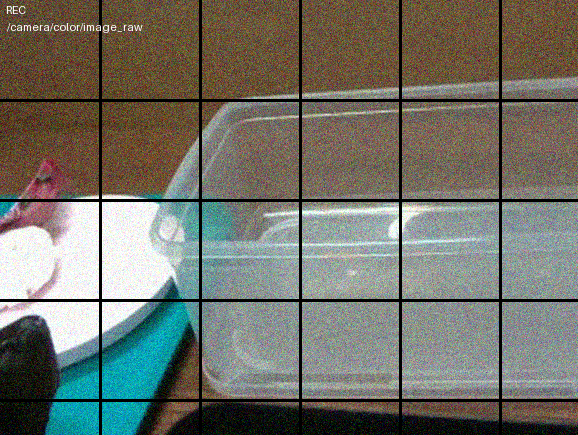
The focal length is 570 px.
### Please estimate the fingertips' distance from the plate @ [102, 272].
around 14.5 in

